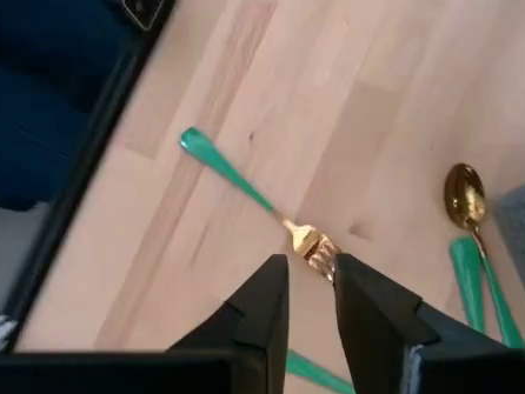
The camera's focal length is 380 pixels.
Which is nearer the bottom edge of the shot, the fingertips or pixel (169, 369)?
Pixel (169, 369).
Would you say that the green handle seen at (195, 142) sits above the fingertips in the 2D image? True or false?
True.
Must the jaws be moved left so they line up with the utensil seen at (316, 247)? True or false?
False.
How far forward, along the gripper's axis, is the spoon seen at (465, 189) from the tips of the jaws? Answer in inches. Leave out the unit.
8
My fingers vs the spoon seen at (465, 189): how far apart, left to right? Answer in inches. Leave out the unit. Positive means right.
6
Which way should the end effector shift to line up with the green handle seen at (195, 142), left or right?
left
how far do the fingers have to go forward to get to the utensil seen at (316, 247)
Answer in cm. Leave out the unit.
20
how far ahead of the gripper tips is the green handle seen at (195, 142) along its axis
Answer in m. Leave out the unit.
0.25
